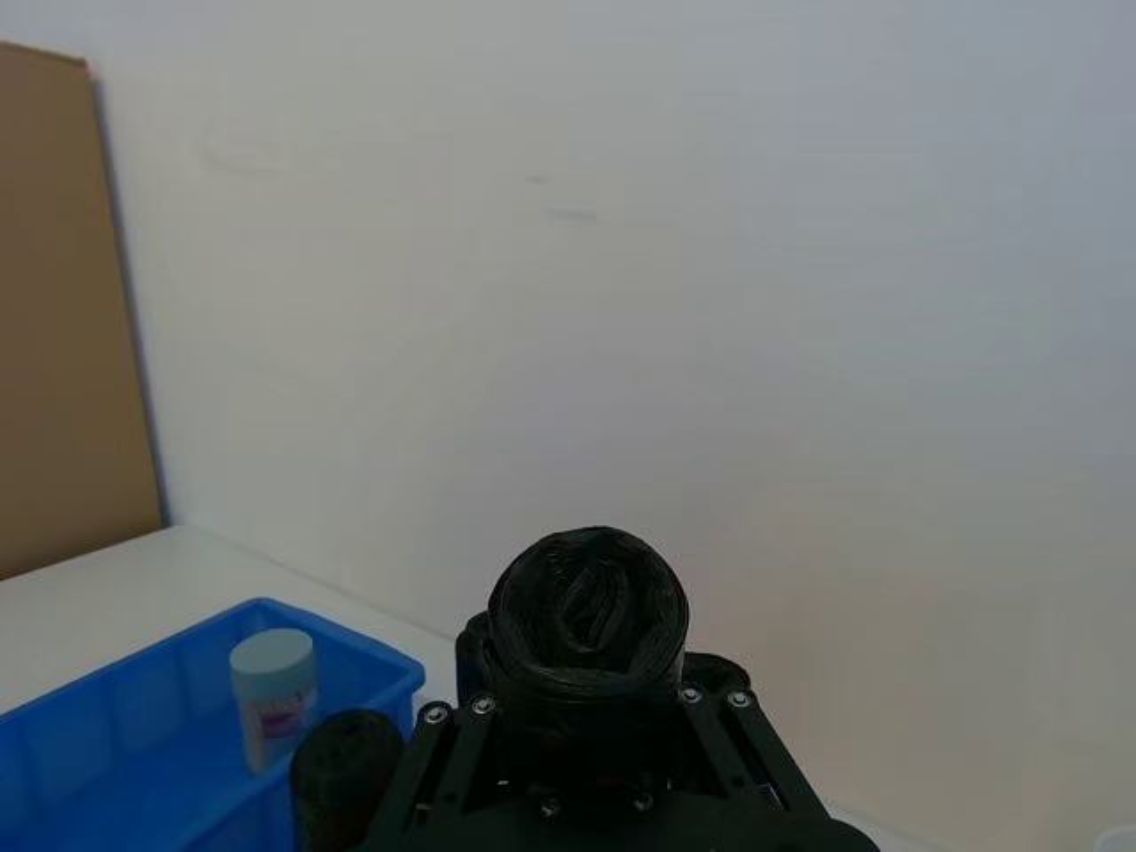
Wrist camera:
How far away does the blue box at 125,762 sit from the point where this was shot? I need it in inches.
About 17.7 in.
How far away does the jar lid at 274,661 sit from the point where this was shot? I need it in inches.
About 16.8 in.
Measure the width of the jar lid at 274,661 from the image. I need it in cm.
Best guess: 4.7 cm.
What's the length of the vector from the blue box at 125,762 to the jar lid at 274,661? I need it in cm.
I get 13.1 cm.
